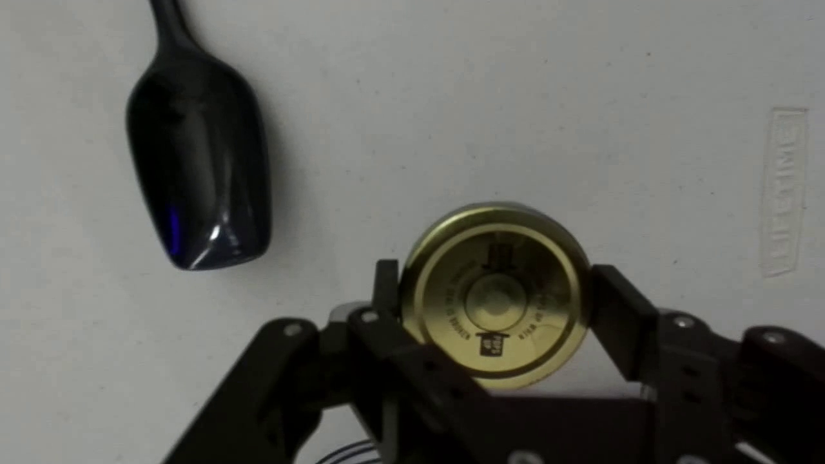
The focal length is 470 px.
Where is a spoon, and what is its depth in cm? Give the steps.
Position in the image: (193, 115)
Opposite edges: (130, 145), (260, 117)
Size in the image = √((260 - 130)² + (145 - 117)²) = 133 px
Physical size ≈ 5.2 cm
Depth = focal length × physical size / size in the image = 470 × 5.2 / 133 = 18.4 cm
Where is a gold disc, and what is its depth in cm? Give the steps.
Position in the image: (494, 279)
Opposite edges: (423, 237), (578, 344)
Size in the image = √((578 - 423)² + (344 - 237)²) = 188 px
Physical size ≈ 6.5 cm
Depth = focal length × physical size / size in the image = 470 × 6.5 / 188 = 16.2 cm
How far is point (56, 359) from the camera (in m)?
0.232
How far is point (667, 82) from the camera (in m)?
0.202
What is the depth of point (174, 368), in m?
0.234
